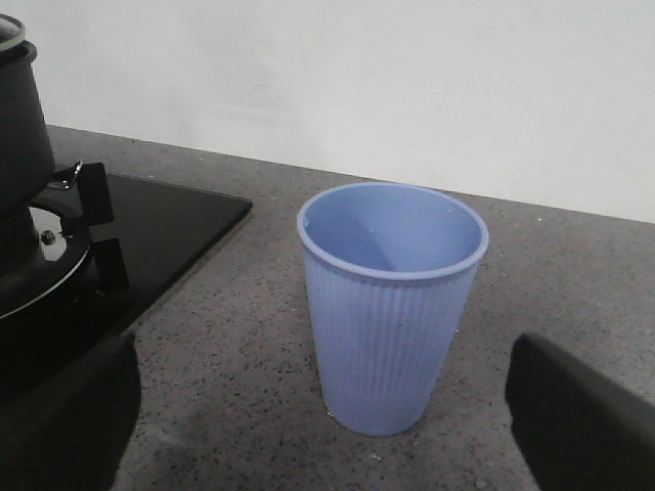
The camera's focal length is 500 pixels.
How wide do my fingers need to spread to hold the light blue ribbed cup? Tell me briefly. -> Around 6.9 cm, I'd say.
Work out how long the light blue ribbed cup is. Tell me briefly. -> I make the light blue ribbed cup about 11.7 cm.
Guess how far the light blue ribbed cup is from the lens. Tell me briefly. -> Approximately 19.2 cm.
